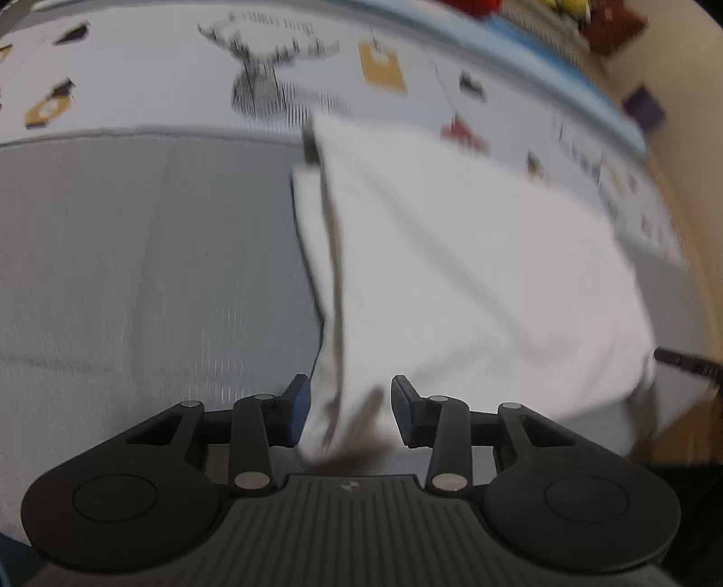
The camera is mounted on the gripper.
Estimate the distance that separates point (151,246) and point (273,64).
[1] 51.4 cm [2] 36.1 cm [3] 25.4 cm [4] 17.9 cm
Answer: [3] 25.4 cm
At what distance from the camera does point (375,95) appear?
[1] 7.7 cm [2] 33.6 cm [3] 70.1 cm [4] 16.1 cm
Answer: [2] 33.6 cm
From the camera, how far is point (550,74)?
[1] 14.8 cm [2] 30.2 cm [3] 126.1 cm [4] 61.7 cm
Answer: [4] 61.7 cm
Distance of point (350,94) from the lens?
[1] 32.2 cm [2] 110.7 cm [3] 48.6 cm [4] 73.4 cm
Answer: [1] 32.2 cm
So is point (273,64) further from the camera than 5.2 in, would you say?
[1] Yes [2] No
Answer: [1] Yes
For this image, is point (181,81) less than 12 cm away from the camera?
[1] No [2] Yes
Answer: [1] No
